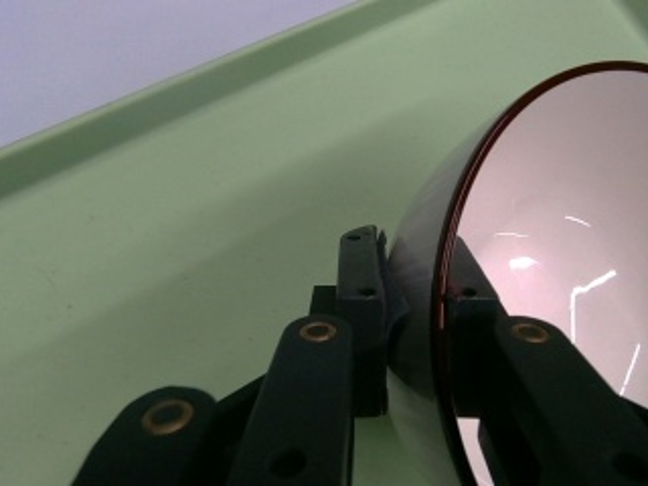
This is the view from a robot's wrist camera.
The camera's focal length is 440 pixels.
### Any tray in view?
Yes

